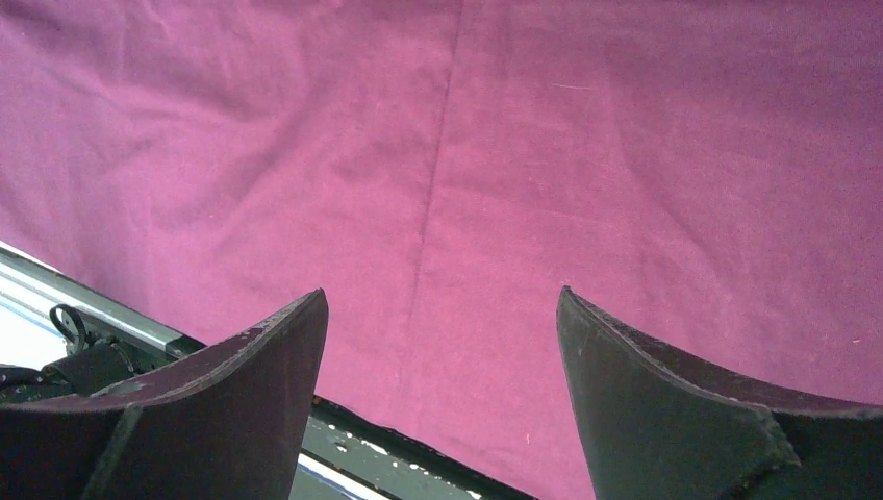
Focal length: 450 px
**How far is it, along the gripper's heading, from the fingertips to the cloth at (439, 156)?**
About 14.7 centimetres along the axis.

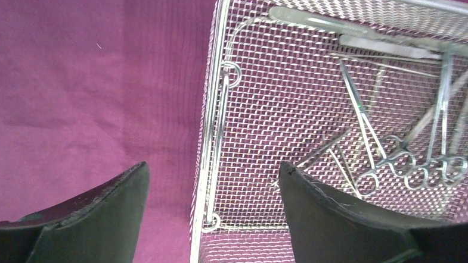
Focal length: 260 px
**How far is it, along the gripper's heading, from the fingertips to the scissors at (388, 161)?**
About 7.4 centimetres along the axis.

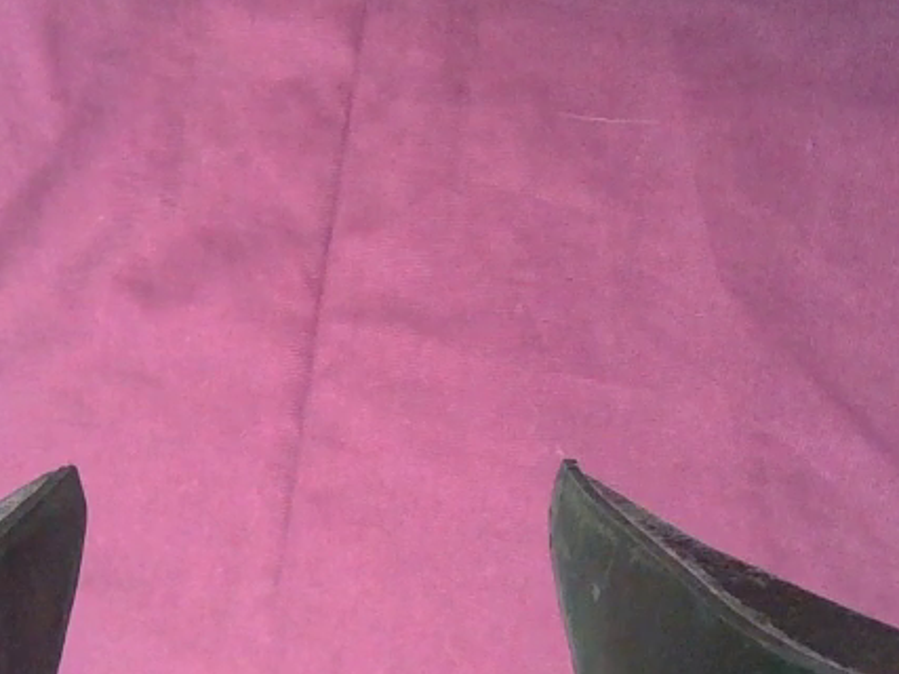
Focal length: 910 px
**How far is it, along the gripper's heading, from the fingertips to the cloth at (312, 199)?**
About 14.1 centimetres along the axis.

